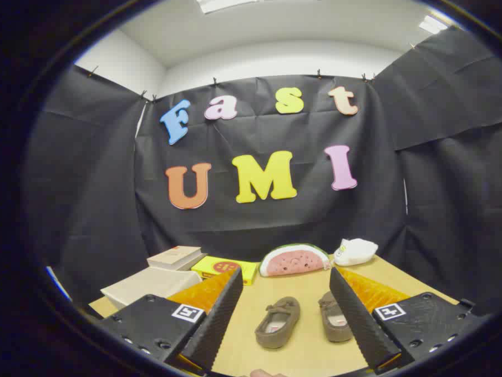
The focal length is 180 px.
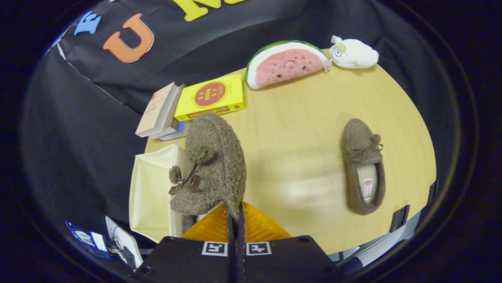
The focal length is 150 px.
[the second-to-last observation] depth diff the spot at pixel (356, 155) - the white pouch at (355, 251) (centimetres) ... 33.2
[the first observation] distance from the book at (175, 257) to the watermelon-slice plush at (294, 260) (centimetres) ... 54.7
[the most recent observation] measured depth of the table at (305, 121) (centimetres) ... 39.3
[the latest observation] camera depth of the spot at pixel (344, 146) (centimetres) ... 29.9
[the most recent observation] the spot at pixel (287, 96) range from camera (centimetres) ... 45.6
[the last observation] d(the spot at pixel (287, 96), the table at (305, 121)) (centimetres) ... 12.5
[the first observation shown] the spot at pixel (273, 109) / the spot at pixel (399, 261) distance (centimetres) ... 147.3
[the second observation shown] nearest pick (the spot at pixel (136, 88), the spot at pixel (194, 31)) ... spot at pixel (194, 31)
